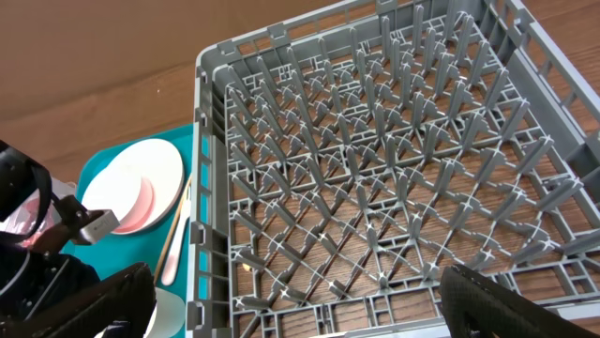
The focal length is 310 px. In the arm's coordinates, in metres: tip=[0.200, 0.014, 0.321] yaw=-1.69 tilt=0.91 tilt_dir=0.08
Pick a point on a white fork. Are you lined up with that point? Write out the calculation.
White fork: pixel (170, 272)
Spot straight below the gripper: (362, 307)
Offset right in the image ~ -0.287 m
Offset up in the image ~ 0.047 m
Image right, in the arm's axes = (cos(yaw), sin(yaw)) = (cos(-1.69), sin(-1.69)) = (-0.119, -0.993)
Image up, in the arm's axes = (-sin(yaw), cos(yaw)) = (0.993, -0.119)
Move = offset right * image right + offset up * image up = -0.287 * (-0.119, -0.993) + 0.047 * (0.993, -0.119) = (0.081, 0.279) m
Target = tip + move = (0.200, 0.014) + (0.081, 0.279) = (0.281, 0.293) m
Distance to move = sqrt(0.081**2 + 0.279**2) = 0.291 m
Lined up (within 0.02 m)? 0.291 >= 0.02, so no
